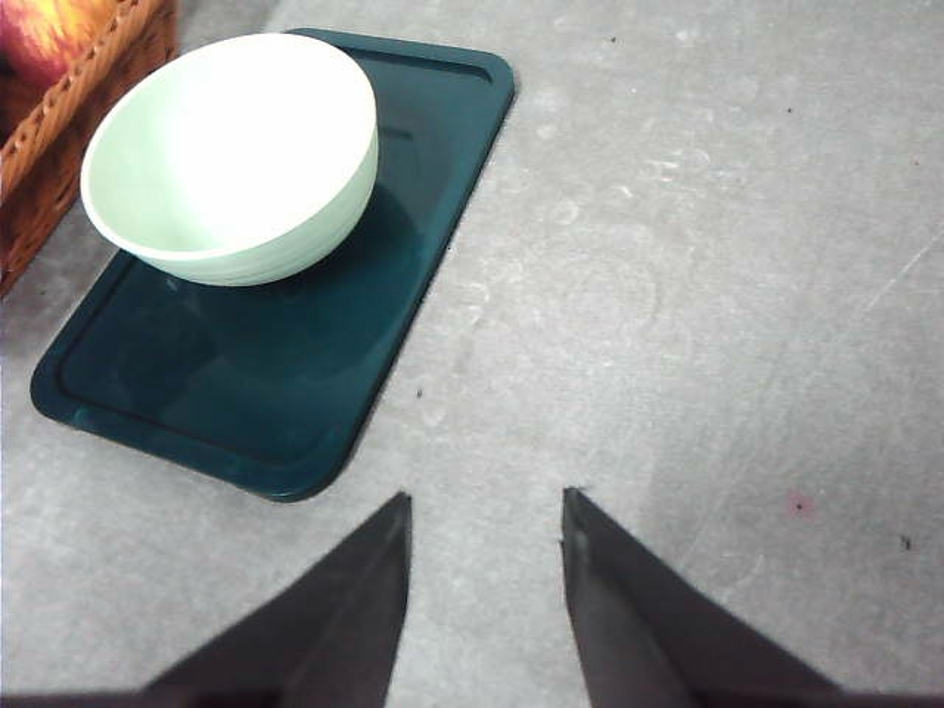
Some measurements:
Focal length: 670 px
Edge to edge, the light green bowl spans 12.9 cm.
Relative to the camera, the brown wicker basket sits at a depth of 33.3 cm.
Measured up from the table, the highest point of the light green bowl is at 6.6 cm.
